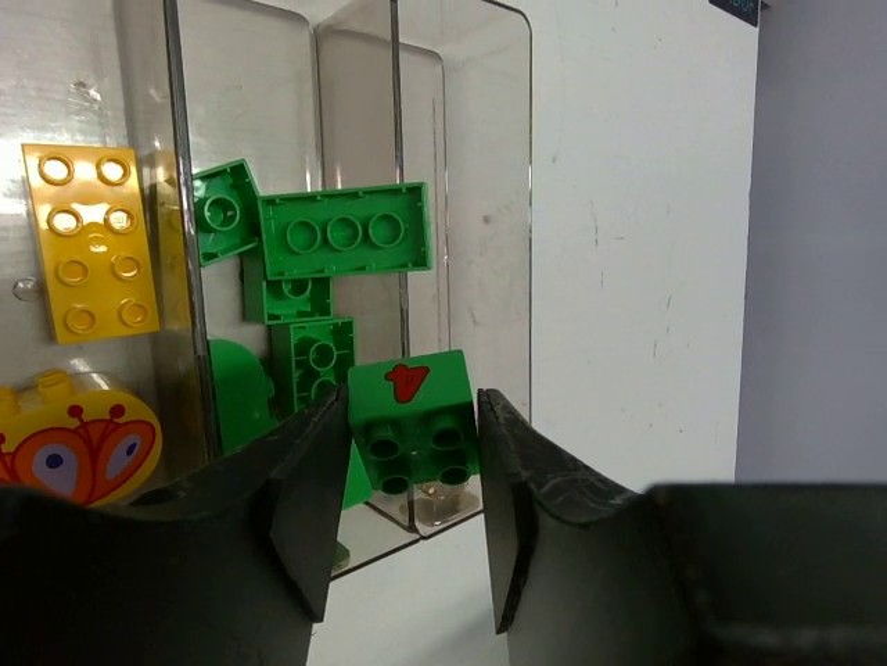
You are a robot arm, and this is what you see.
the small green brick seen at 312,353 horizontal side vs hand: Left
forward gap from fingertips along the gripper's axis to the small green brick seen at 312,353: 64 millimetres
the bright green plastic brick seen at 370,229 separation from fingertips: 78 millimetres
